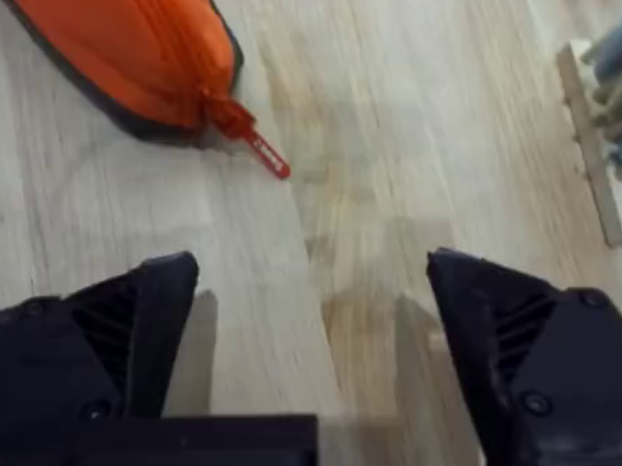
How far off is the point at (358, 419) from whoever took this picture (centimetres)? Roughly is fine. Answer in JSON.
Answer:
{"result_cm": 26}
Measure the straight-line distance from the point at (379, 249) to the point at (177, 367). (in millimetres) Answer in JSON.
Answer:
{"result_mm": 123}
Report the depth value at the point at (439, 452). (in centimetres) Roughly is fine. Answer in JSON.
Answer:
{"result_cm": 27}
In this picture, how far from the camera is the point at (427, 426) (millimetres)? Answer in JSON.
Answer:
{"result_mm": 268}
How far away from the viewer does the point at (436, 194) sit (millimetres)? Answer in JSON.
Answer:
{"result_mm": 297}
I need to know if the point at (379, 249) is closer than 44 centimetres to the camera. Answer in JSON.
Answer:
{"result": true}
